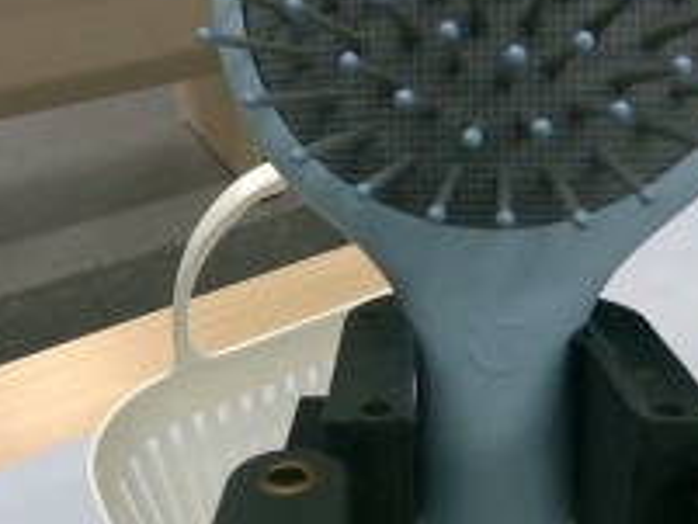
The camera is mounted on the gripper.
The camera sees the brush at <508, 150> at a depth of 3 in.
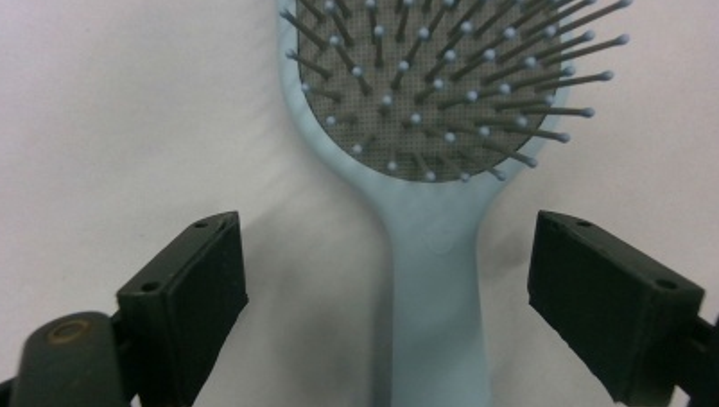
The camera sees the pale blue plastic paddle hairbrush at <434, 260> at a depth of 3 in.
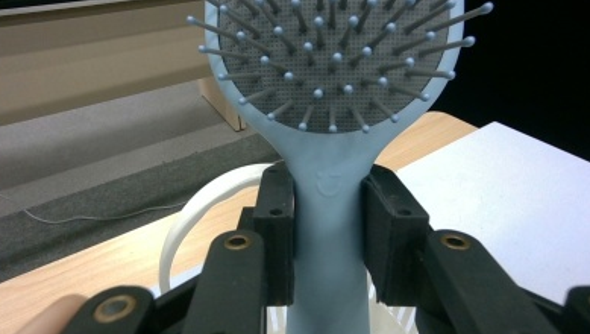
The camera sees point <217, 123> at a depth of 74 in.
